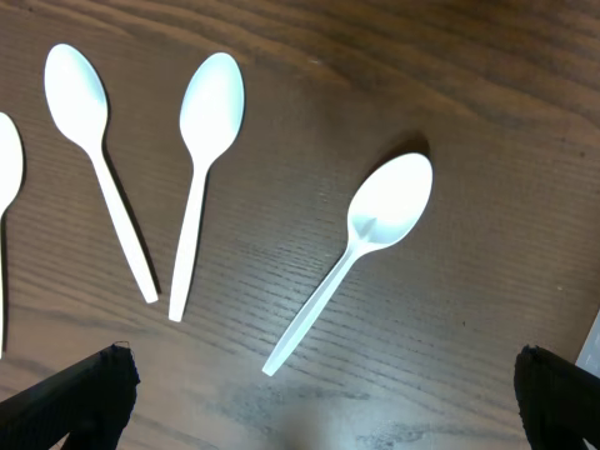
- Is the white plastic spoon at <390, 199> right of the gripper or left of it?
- Right
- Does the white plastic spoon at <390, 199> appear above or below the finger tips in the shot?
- Above
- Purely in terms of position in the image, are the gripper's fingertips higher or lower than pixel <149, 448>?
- Higher
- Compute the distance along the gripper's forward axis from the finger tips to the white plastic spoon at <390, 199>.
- 0.141 meters
